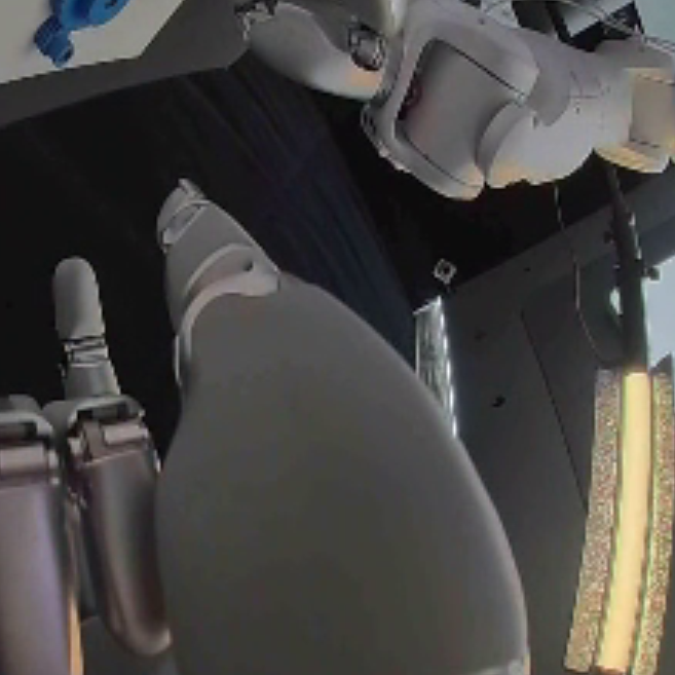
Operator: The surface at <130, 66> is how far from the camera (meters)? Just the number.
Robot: 0.360
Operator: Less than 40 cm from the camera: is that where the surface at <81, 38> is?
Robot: yes
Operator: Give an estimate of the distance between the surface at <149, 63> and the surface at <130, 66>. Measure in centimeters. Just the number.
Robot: 3.8
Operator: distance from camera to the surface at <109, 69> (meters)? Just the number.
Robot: 0.326
